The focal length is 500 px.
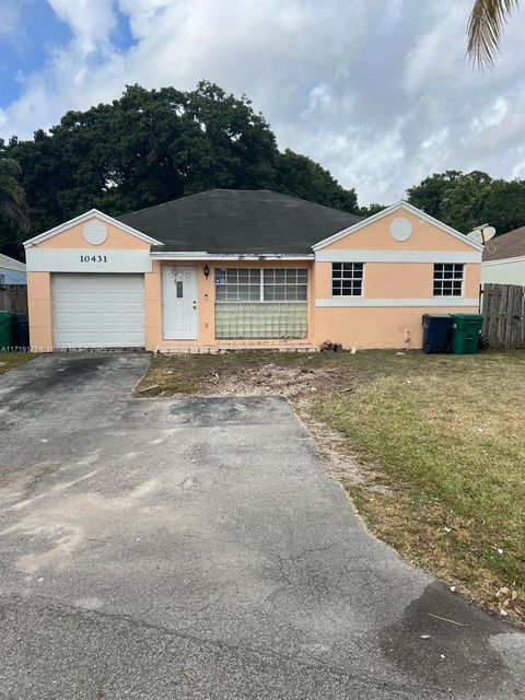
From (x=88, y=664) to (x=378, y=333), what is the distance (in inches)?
495

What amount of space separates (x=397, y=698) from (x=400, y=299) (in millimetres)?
12552

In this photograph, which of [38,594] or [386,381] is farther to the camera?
[386,381]

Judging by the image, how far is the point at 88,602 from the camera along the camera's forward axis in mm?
2908

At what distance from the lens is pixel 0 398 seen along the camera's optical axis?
27.7 feet

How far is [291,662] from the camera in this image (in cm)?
245

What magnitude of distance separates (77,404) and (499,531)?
641 cm

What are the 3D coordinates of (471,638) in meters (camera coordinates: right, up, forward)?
(1.11, -1.53, 2.64)

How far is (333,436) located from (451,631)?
11.3ft

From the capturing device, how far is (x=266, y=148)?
31.2 meters

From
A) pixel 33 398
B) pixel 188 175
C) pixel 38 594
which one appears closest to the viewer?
pixel 38 594

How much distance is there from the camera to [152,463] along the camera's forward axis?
5.25 metres

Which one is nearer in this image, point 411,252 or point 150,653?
point 150,653

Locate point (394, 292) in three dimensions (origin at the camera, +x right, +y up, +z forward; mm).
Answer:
(3703, 1614, 13938)

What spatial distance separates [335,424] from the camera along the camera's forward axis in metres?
6.58

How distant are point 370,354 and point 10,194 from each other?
19.8m

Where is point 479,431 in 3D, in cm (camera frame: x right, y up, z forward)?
(275, -103, 629)

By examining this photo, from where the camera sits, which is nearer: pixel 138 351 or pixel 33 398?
pixel 33 398

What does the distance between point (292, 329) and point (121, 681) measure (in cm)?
1232

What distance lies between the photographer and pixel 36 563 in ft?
10.9

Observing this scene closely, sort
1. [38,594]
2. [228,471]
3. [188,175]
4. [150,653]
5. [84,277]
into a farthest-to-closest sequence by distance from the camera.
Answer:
[188,175] → [84,277] → [228,471] → [38,594] → [150,653]

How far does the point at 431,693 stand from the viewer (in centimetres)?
227

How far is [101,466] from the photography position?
515cm
